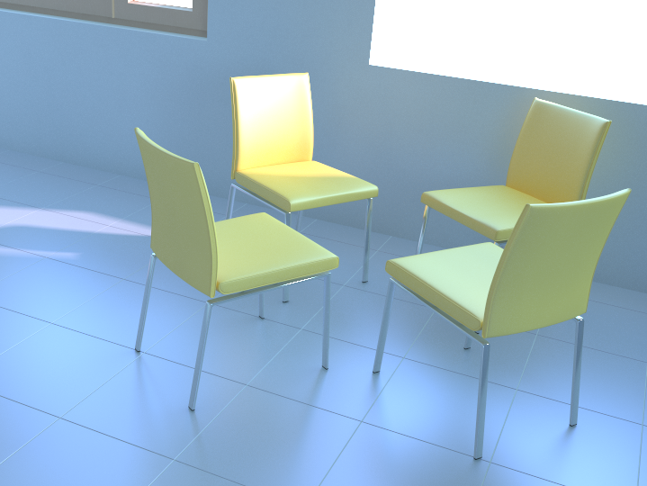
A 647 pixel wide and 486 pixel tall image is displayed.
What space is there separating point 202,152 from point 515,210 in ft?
5.16

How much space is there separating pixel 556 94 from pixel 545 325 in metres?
1.26

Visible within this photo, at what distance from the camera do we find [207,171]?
3.72 m

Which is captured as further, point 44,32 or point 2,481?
point 44,32

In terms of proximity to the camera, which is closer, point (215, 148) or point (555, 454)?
point (555, 454)

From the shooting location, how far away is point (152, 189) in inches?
85.8

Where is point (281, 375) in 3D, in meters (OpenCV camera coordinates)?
(-0.13, 0.39, 2.36)

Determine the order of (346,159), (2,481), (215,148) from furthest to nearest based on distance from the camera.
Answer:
(215,148)
(346,159)
(2,481)

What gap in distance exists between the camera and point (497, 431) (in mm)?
2198

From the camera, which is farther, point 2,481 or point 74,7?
point 74,7

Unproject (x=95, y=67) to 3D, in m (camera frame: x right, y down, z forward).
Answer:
(-1.09, -0.84, 3.77)

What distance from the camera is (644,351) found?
2.70 metres

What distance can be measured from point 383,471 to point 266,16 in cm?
208

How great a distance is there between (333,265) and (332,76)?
131cm

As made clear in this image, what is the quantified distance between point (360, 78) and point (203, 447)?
5.92ft

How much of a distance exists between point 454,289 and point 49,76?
263cm

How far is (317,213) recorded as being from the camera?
3.57 meters

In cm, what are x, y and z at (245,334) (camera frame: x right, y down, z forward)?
(-25, 30, 257)

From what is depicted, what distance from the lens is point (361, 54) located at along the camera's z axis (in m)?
3.25

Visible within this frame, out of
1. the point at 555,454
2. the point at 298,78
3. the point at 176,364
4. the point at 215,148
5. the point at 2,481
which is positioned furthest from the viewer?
the point at 215,148

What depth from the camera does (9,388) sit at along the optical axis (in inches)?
85.7

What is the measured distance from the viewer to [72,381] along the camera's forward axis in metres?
2.24

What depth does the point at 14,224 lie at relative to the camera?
3241mm
